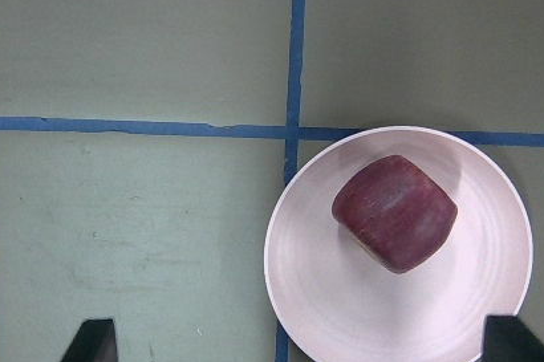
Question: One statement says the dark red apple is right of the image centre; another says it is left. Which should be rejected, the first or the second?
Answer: the second

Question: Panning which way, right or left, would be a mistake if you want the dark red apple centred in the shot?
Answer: left

